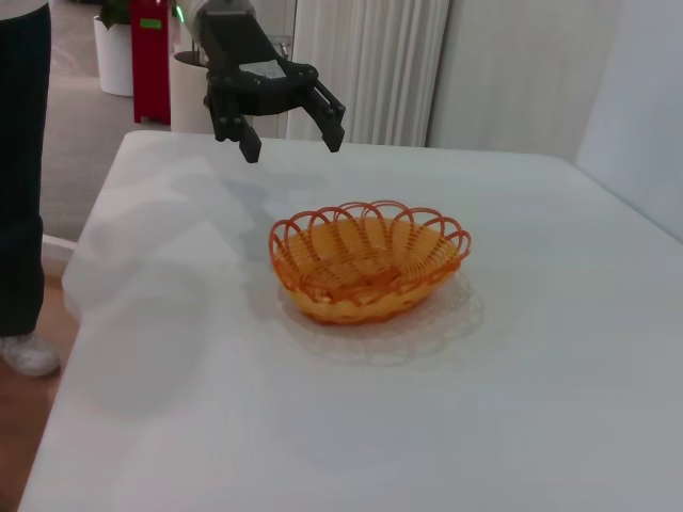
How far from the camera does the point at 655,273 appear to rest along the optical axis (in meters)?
0.611

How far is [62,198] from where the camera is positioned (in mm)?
2102

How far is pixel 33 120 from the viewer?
1.253 metres

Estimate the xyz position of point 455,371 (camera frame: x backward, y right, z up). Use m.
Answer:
(-0.436, 0.072, -0.077)

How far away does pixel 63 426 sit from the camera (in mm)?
354

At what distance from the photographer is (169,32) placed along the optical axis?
253.6cm

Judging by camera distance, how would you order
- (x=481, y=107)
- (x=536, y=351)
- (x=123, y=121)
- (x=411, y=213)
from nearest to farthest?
(x=536, y=351)
(x=411, y=213)
(x=481, y=107)
(x=123, y=121)

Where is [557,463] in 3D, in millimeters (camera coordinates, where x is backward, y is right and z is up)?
(-367, 118, -116)

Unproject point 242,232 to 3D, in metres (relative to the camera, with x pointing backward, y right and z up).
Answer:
(-0.595, -0.097, 0.023)

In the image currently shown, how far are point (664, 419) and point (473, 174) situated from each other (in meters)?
0.457

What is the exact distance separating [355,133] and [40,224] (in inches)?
30.76

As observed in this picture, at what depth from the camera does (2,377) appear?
139.4cm

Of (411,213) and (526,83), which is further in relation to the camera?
(526,83)

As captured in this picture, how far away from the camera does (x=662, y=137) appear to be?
0.730m

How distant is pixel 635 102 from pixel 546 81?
24.3 cm

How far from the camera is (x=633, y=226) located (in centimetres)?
71.4

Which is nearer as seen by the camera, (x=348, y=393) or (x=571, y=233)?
(x=348, y=393)

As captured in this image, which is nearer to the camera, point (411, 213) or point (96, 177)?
point (411, 213)

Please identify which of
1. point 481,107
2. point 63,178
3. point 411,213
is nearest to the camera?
point 411,213

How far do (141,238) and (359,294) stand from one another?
0.736 feet

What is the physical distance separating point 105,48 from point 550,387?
2.825 meters

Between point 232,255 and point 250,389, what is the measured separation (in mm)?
180

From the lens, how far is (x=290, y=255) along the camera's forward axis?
1.683ft
